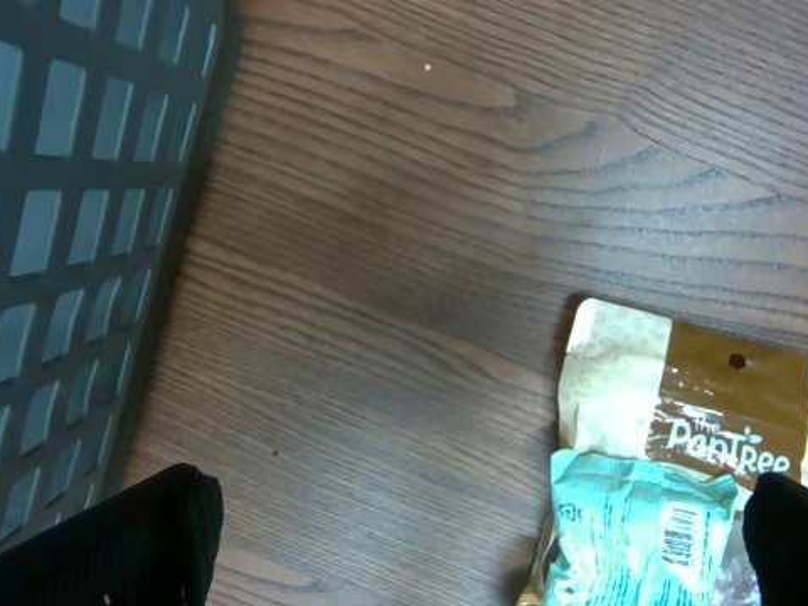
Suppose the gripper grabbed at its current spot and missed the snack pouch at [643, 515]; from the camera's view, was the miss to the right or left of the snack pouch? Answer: left
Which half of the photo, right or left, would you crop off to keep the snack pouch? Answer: left
